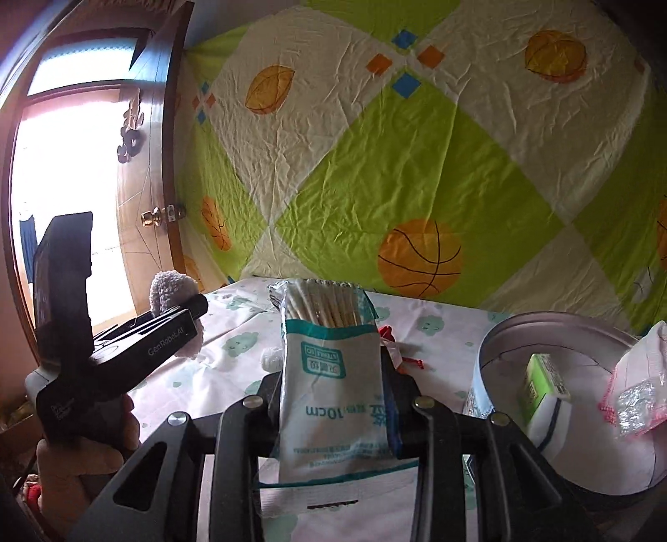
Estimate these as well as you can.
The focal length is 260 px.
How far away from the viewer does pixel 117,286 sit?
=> 1.733 m
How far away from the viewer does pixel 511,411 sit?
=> 0.186 m
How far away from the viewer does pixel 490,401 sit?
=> 0.137 m
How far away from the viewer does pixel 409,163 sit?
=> 0.354 m
